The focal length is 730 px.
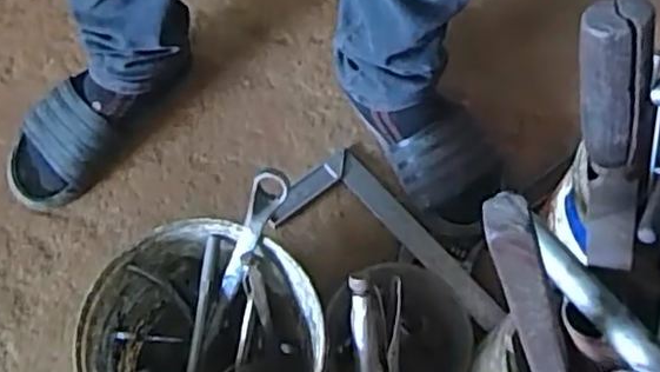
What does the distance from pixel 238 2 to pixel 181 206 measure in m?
0.291

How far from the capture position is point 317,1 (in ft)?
3.047

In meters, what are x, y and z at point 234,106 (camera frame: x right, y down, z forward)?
(-0.115, -0.095, 0.866)

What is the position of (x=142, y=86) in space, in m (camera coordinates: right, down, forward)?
(-0.205, -0.109, 0.779)

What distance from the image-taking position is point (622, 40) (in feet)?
1.214

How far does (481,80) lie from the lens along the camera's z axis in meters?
0.906

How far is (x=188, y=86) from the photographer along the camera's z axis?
34.23 inches

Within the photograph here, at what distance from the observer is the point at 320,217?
815mm

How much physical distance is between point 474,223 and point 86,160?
1.393 feet

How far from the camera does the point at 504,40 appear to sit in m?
0.922

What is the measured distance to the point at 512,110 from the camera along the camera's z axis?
90.0 centimetres

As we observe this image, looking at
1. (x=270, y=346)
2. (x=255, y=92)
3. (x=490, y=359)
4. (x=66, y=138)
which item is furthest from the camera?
(x=255, y=92)

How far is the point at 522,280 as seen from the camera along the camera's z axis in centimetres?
43.4

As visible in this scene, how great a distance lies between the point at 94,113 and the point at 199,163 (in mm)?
131

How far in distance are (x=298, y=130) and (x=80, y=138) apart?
0.249 meters

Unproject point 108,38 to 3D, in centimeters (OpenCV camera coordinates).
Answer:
(-22.5, -15.0, 72.0)

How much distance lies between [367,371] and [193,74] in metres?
0.445

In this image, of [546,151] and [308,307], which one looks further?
[546,151]

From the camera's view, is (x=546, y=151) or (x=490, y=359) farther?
(x=546, y=151)

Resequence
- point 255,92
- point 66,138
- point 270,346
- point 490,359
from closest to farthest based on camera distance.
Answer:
1. point 490,359
2. point 270,346
3. point 66,138
4. point 255,92

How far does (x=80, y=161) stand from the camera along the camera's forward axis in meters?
0.781

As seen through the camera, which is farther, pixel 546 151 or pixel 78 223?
pixel 546 151

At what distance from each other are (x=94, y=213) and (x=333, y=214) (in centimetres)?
26.9
